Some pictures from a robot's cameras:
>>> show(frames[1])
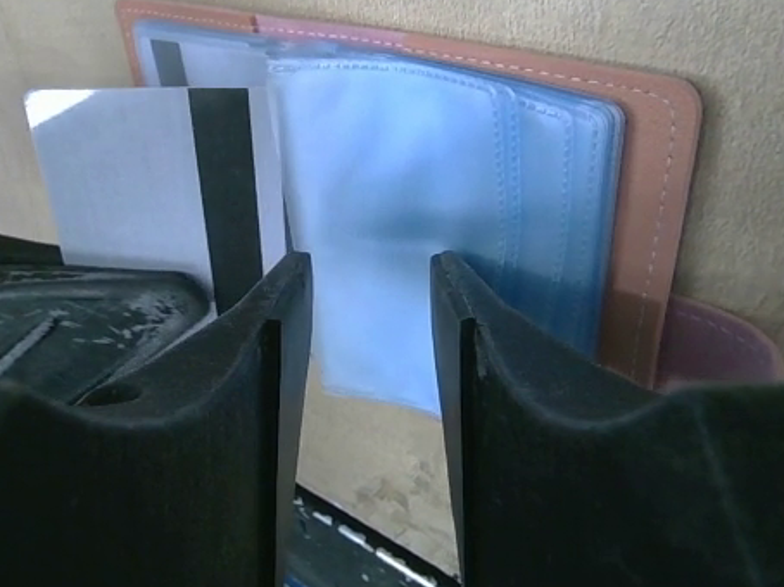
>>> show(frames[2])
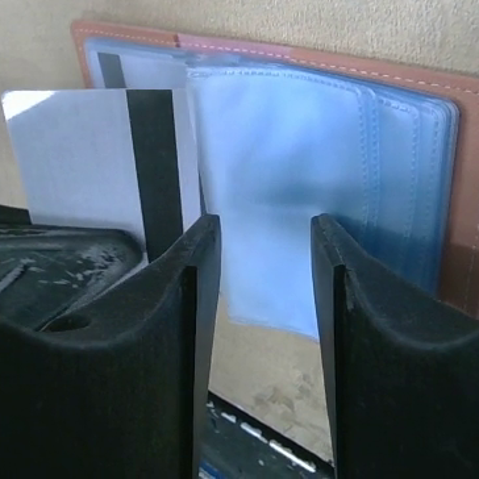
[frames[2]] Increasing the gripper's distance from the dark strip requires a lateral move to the right.
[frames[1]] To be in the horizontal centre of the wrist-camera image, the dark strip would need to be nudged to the right.
